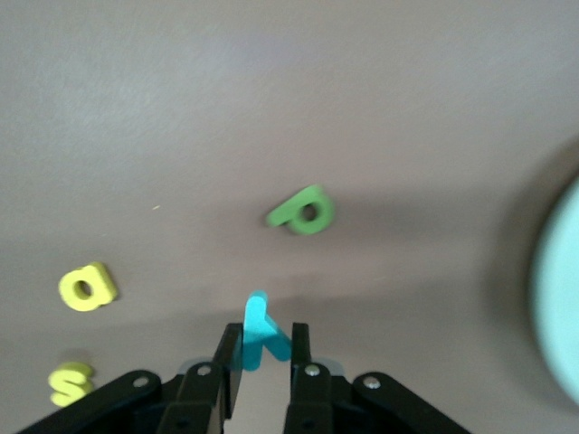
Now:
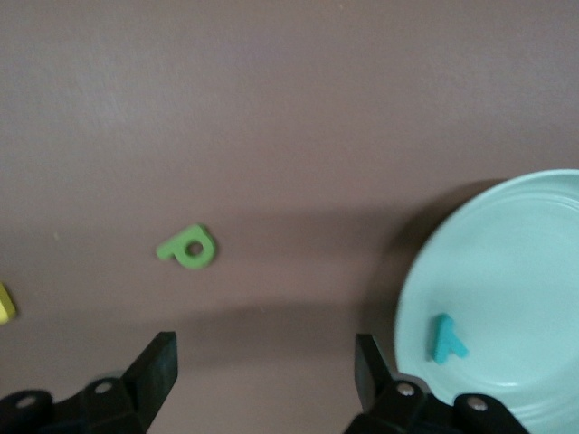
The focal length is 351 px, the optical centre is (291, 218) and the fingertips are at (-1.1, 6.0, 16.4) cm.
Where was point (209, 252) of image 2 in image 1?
[328, 215]
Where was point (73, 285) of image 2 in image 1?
[176, 259]
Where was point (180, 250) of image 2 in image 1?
[294, 215]
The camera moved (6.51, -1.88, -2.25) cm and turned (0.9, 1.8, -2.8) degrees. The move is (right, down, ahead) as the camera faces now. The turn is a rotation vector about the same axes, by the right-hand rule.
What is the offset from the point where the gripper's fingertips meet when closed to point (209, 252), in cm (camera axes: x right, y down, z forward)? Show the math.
Match in image 1: (328, 215)
Lens distortion: small
Corrected for the turn = (328, 215) rotated by (-0.9, -1.8, 2.8) degrees = (317, 222)
Parallax in x = 317 - 209 = 108 px
Pixels from centre = 317 - 291 = 26 px
Depth = (focal length * move right - pixels from centre * move ahead) / parallax = (351 * 6.51 - 26 * (-2.25)) / 108 = (2285.01 - (-58.5)) / 108 = 2343.51 / 108 = 21.7 cm
Right of the camera = (x - centre x) * depth / focal length = (209 - 291) * 21.7 / 351 = -5.1 cm
Down from the camera = (y - centre y) * depth / focal length = (252 - 218) * 21.7 / 351 = 2.1 cm
Offset = (right, down, depth) - fingertips = (-5.1, 2.1, 21.7) - (-1.1, 6.0, 16.4) = (-4.0, -3.9, 5.3) cm
Would the fingertips close on that exact spot? no
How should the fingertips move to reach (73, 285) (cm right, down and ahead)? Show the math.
Match in image 1: (176, 259)
Lens distortion: small
Corrected for the turn = (176, 259) rotated by (-0.9, -1.8, 2.8) degrees = (161, 259)
Parallax in x = 161 - 73 = 88 px
Pixels from centre = 161 - 291 = -130 px
Depth = (focal length * move right - pixels from centre * move ahead) / parallax = (351 * 6.51 - (-130) * (-2.25)) / 88 = (2285.01 - 292.5) / 88 = 1992.51 / 88 = 22.6 cm
Right of the camera ~ -14.2 cm
Down from the camera ~ 4.4 cm
Offset = (right, down, depth) - fingertips = (-14.2, 4.4, 22.6) - (-1.1, 6.0, 16.4) = (-13.1, -1.6, 6.2) cm
Would the fingertips close on that exact spot? no
